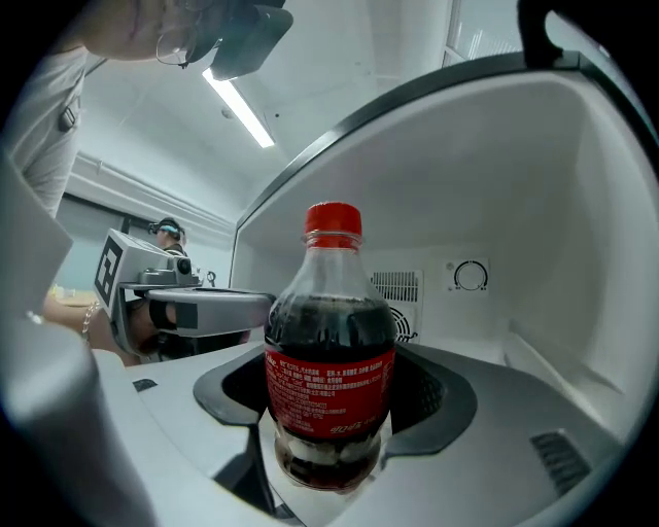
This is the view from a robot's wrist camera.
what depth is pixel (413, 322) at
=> Pixel (413, 322) sits about 0.212 meters away.
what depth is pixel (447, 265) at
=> Pixel (447, 265) sits about 0.190 meters away.
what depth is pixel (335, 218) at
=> Pixel (335, 218) sits about 0.072 meters away.
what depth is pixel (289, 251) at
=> Pixel (289, 251) sits about 0.298 meters away.
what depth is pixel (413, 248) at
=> Pixel (413, 248) sits about 0.228 meters away.
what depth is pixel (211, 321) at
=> Pixel (211, 321) sits about 0.086 meters away.
